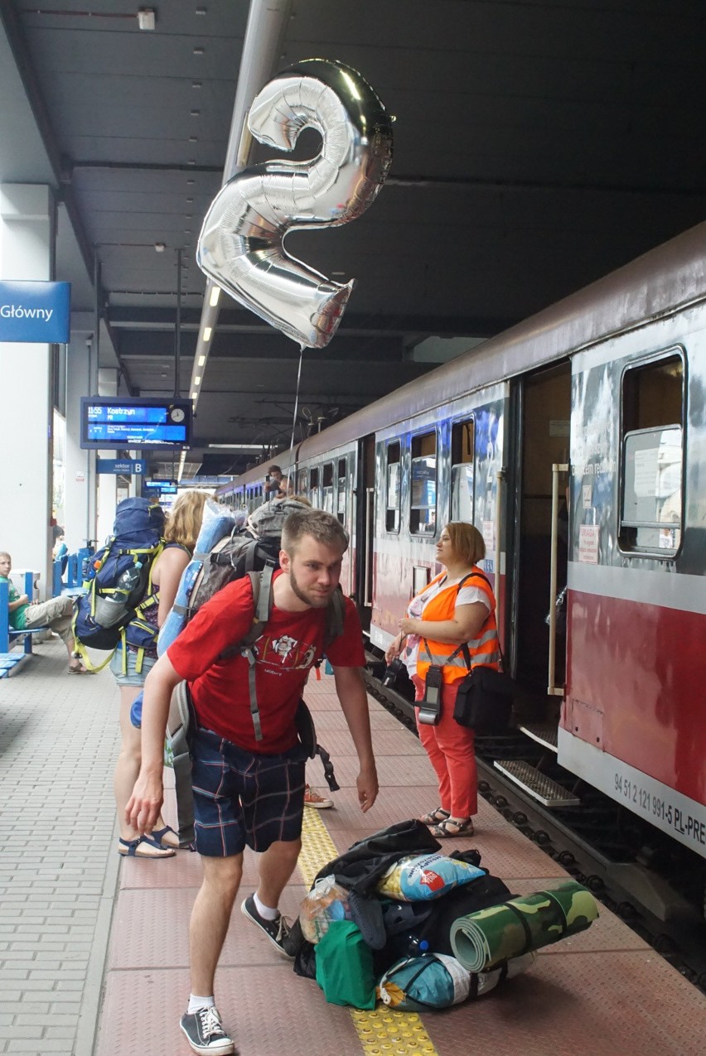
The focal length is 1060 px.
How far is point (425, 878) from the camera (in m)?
3.93
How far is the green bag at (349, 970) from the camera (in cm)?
376.0
